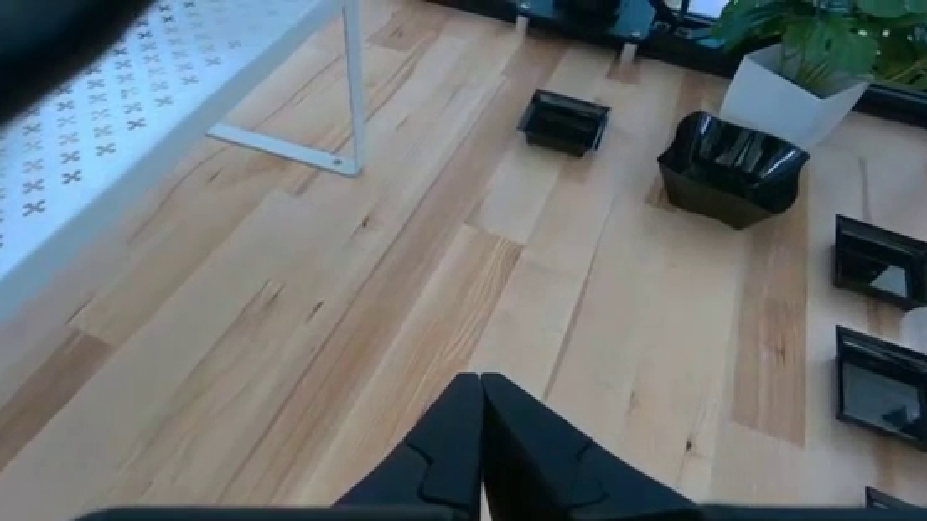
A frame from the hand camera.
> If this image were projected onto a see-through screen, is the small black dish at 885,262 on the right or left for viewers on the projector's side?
right
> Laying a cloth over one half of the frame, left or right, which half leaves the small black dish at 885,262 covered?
right
